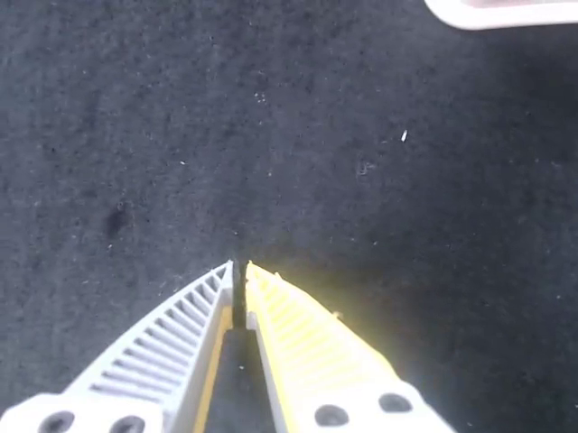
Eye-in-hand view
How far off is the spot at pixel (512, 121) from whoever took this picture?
I'd say 14 centimetres.
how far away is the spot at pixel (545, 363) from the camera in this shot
The camera is 13 centimetres from the spot at pixel (545, 363).
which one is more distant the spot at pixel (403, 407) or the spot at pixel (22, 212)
The spot at pixel (22, 212) lies farther out.
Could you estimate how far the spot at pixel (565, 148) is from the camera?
14 centimetres or so.
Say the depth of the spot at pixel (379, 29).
Maybe 14 centimetres.
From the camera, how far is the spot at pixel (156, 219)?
Around 14 centimetres.
